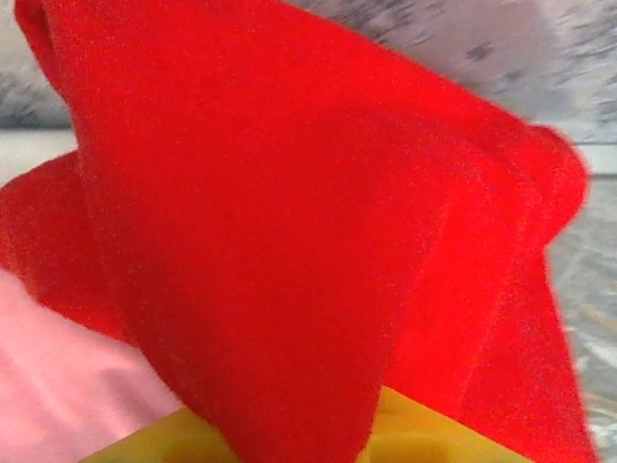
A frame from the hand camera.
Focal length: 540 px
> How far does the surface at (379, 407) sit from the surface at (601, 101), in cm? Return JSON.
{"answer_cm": 29.3}
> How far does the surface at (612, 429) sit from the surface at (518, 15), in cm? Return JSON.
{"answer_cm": 21.7}
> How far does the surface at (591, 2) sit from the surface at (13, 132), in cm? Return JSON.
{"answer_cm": 28.5}
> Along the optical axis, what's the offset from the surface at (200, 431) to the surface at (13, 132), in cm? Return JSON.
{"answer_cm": 20.6}
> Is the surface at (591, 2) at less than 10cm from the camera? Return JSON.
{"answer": false}
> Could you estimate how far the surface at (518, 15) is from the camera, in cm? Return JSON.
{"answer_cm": 23.1}
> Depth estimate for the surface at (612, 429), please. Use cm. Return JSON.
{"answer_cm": 28.9}
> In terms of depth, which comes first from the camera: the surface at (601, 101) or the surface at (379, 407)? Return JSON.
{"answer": "surface at (379, 407)"}
